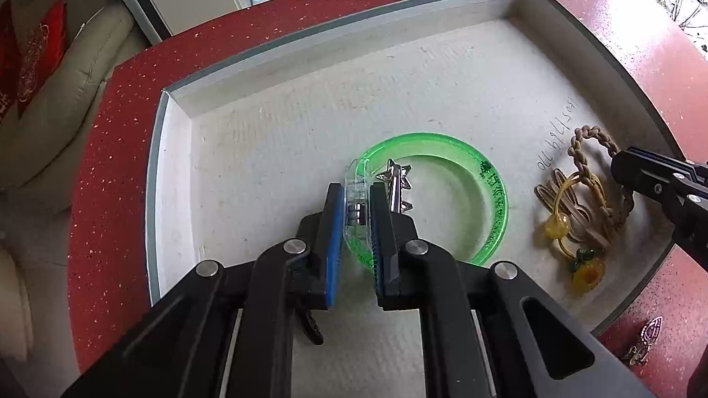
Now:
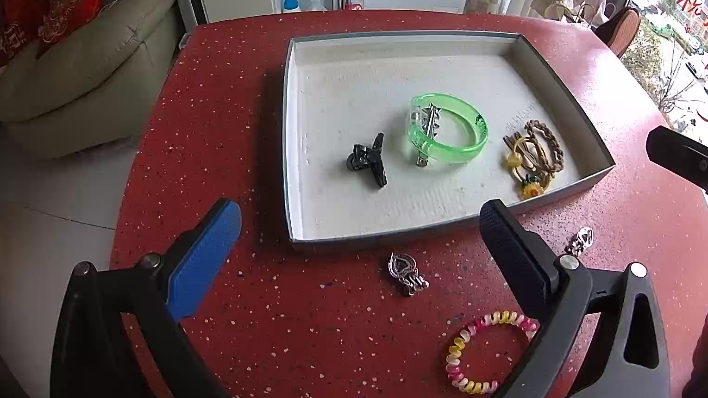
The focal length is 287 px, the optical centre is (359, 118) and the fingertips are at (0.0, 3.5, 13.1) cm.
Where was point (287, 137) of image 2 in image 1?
[160, 262]
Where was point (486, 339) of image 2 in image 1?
out of view
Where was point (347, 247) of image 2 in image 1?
out of view
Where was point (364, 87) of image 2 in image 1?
[281, 138]
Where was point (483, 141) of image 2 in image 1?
[503, 224]
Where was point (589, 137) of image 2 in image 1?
[659, 138]
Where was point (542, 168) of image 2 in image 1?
[603, 225]
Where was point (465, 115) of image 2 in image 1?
[459, 160]
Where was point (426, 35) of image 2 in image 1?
[384, 15]
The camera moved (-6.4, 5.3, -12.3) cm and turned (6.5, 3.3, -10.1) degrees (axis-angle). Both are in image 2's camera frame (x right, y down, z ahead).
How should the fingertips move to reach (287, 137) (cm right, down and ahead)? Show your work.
In image 1: (160, 262)
Lens distortion: too large to triangulate
Depth ~ 21.1 cm
Right of the camera = (x - centre x) * depth / focal length = (287 - 359) * 21.1 / 287 = -5.3 cm
Down from the camera = (y - centre y) * depth / focal length = (137 - 118) * 21.1 / 287 = 1.4 cm
Offset = (right, down, depth) - fingertips = (-5.3, 1.4, 21.1) - (0.0, 3.5, 13.1) = (-5.3, -2.1, 8.0) cm
Between the fingers? no
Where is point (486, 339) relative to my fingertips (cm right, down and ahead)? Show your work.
In image 1: out of view, so can't triangulate
Depth ~ 13.8 cm
Right of the camera ~ 8.7 cm
Down from the camera ~ 15.2 cm
Offset = (right, down, depth) - fingertips = (8.7, 15.2, 13.8) - (0.0, 3.5, 13.1) = (8.7, 11.7, 0.7) cm
Between the fingers? no
